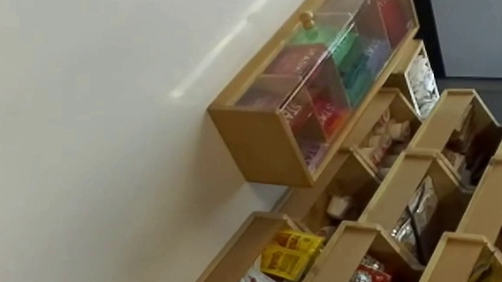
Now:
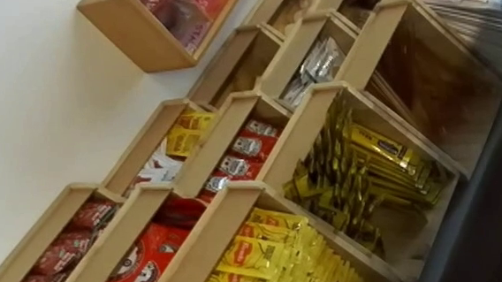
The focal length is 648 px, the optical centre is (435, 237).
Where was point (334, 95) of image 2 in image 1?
[477, 251]
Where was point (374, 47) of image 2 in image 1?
[497, 201]
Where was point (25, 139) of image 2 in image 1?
[133, 239]
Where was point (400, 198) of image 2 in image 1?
out of view
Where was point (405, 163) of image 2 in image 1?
out of view
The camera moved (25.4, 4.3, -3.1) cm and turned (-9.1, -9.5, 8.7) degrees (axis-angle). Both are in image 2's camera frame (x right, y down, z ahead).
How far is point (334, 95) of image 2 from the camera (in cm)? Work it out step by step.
Match in image 1: (477, 251)
Lens distortion: small
With the camera's turn undone = (477, 251) rotated by (9.1, 9.5, -8.7) degrees = (582, 132)
Shift in x = 582 - 334 = 248 px
Pixels from centre = 582 - 435 = 147 px
Depth = (focal length * move right - pixels from centre * move ahead) / shift = (648 * 25.4 - 147 * (-3.1)) / 248 = (16459.2 - (-455.7)) / 248 = 16914.9 / 248 = 68.2 cm
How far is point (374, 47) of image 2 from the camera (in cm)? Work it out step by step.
Match in image 1: (497, 201)
Lens distortion: small
With the camera's turn undone = (497, 201) rotated by (9.1, 9.5, -8.7) degrees = (596, 75)
Shift in x = 596 - 374 = 222 px
Pixels from centre = 596 - 435 = 161 px
Depth = (focal length * move right - pixels from centre * move ahead) / shift = (648 * 25.4 - 161 * (-3.1)) / 222 = (16459.2 - (-499.1)) / 222 = 16958.3 / 222 = 76.4 cm
